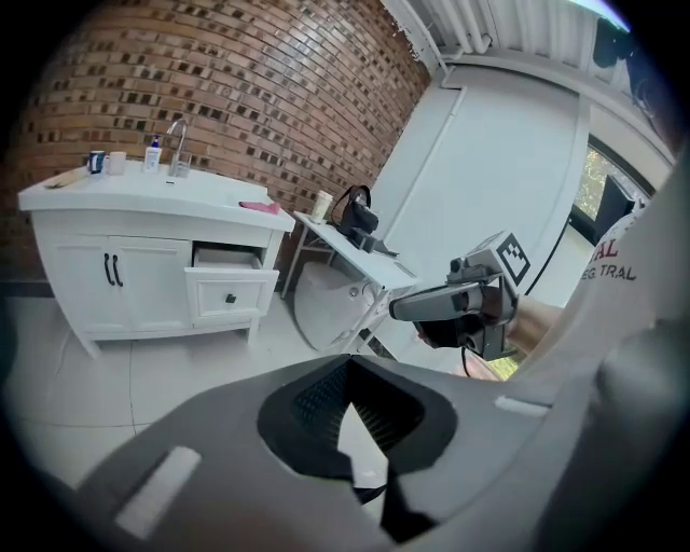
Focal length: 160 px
### Please estimate how far the spot at (458,235) lies from the drawer at pixel (229,290). (Unit: centimeters) Just the number.
161.7

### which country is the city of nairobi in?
nairobi is in kenya.

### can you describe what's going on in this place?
it's a bright room with a brick-patterned wall, a pale tiled floor and white furniture. a person in a light top is on the right, next to a handheld gripper device with a black and white square marker. another gripper fills the bottom of the view.

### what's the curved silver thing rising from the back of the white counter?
that's a faucet.

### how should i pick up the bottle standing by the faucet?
grip it gently around the middle and lift it straight up so you don't bump the faucet.

